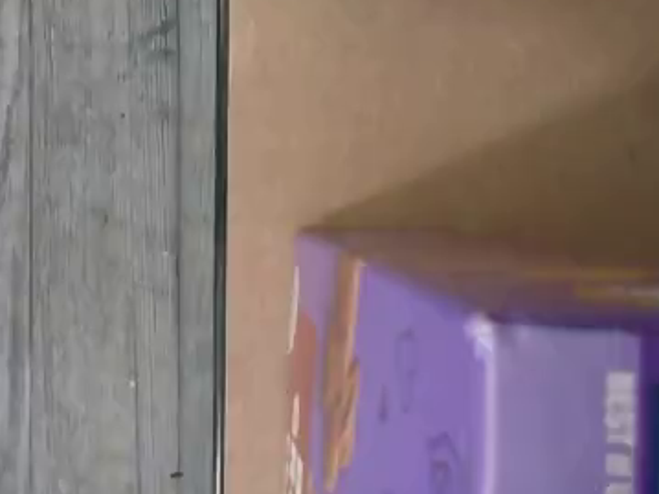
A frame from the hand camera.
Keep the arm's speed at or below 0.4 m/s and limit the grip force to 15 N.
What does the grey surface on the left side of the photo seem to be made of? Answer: It looks like wood planks or a wood-look material.
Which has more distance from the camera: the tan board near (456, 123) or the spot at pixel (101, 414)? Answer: The spot at pixel (101, 414)
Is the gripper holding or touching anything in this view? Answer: No gripper fingers are visible, so I can't tell whether it is holding or touching anything.
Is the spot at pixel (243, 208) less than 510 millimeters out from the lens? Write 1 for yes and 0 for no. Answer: 1
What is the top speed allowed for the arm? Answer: 0.4 m/s
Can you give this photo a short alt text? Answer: Blurry purple box on a tan surface
